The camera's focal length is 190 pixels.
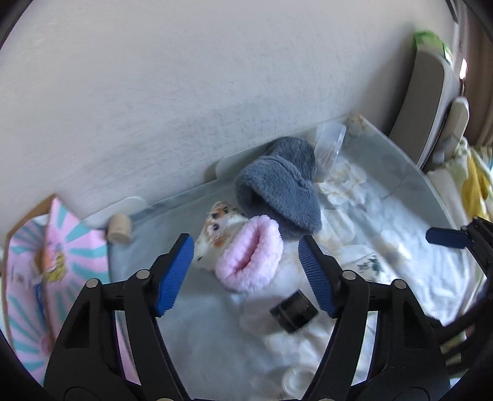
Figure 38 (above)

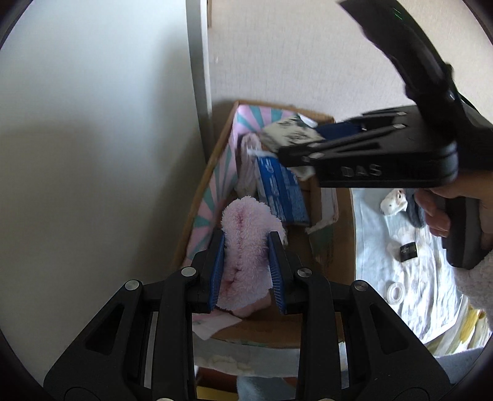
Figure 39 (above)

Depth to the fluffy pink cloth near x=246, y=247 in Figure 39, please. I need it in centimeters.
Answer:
That's 11.0 centimeters.
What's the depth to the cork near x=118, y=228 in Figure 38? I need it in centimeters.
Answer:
It's about 23.4 centimeters away.
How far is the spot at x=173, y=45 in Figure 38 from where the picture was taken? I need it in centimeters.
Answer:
Looks like 13.6 centimeters.
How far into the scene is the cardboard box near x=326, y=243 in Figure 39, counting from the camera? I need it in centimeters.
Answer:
23.5 centimeters.
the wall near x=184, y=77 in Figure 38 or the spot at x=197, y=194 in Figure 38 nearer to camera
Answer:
The wall near x=184, y=77 in Figure 38, it seems.
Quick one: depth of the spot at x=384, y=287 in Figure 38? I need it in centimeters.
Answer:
I'd say 6.6 centimeters.
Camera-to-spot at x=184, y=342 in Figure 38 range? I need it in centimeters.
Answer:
The camera is 17.6 centimeters from the spot at x=184, y=342 in Figure 38.
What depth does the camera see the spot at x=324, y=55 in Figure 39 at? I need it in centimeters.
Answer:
That's 20.3 centimeters.
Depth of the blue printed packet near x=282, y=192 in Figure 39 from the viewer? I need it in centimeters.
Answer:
Maybe 29.4 centimeters.
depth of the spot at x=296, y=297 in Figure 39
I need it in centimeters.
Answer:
It's roughly 7.1 centimeters from the lens.
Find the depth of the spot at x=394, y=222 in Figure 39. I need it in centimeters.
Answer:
Roughly 32.6 centimeters from the viewpoint.
